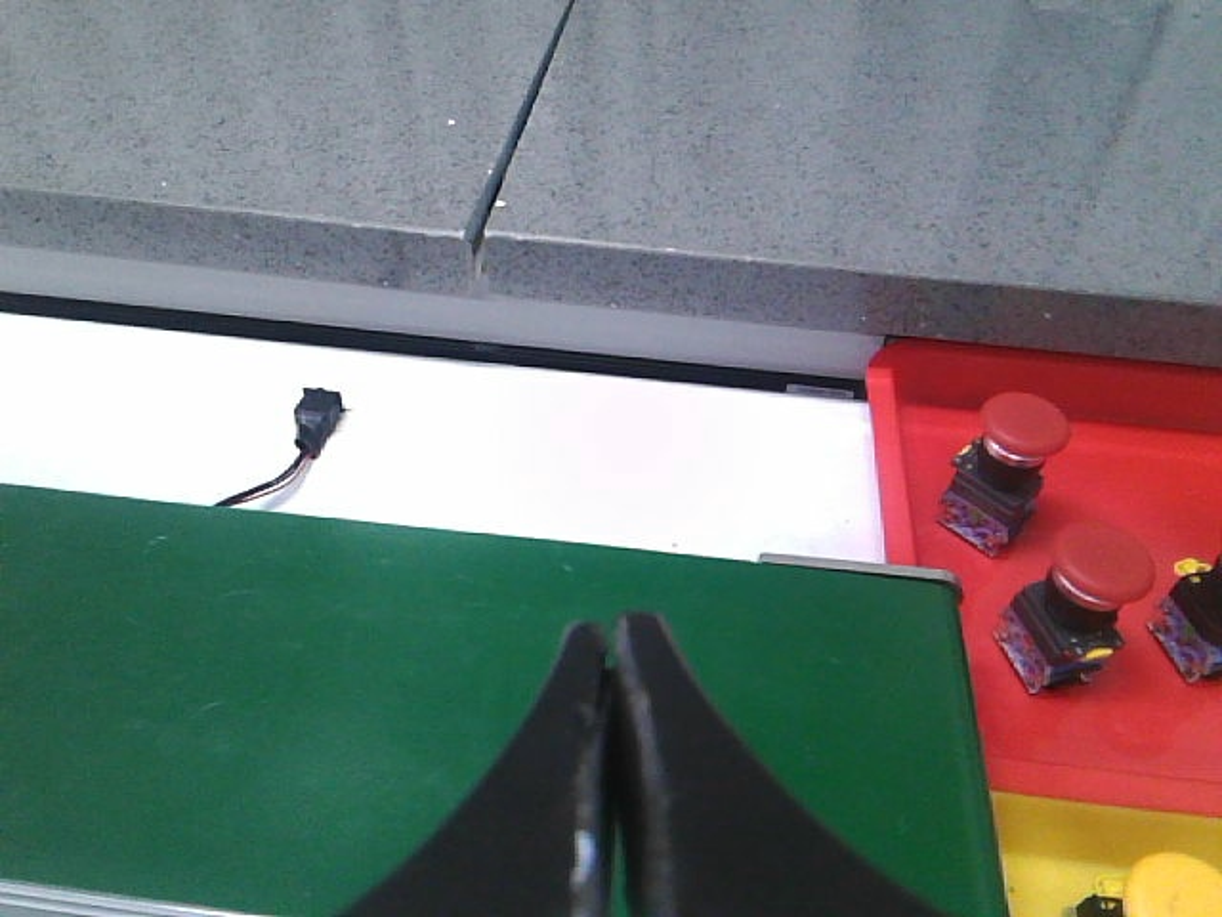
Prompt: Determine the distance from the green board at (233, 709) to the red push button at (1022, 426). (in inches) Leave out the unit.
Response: 13.0

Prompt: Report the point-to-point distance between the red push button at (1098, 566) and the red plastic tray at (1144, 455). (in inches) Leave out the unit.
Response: 6.8

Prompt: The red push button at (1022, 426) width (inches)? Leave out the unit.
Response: 1.4

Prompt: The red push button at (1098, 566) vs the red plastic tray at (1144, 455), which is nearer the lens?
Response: red push button

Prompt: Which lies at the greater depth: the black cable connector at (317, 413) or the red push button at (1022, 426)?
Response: black cable connector

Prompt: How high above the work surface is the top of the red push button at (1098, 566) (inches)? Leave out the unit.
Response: 3.2

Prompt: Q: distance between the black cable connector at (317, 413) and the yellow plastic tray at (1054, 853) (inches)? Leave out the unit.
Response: 15.2

